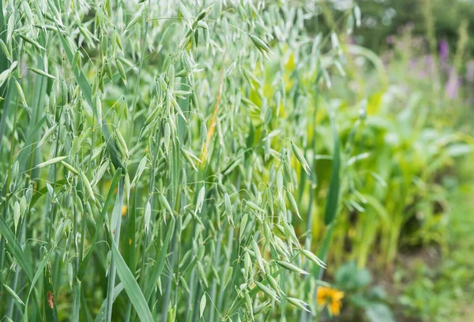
### Please report the distance between the lens and the yellow flower seen at <330, 299>.
A. 559 mm
B. 1022 mm
B

### how wide would u say the yellow flower seen at <330, 299> is
A. 61 mm
B. 42 mm
C. 28 mm
B

### What is the true length of the green seed pod seen at <301, 159>, not its size in pixels?
A. 18 mm
B. 71 mm
C. 45 mm
D. 29 mm
D

### I'm about to grab the green seed pod seen at <301, 159>. How wide is it, in mm?
5 mm

